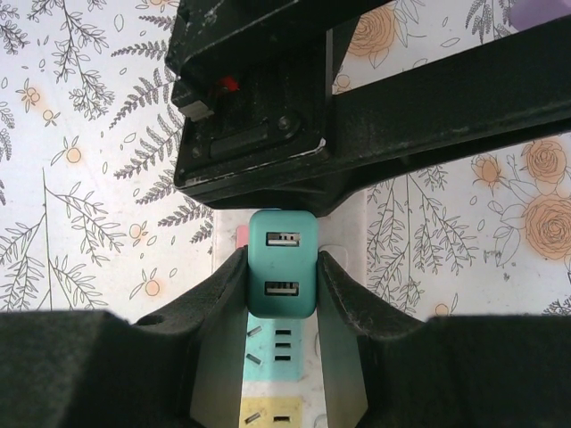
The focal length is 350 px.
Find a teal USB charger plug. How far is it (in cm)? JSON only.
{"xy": [282, 247], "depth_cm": 12.8}
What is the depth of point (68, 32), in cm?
20.5
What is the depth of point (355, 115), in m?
0.086
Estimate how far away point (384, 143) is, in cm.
7.9
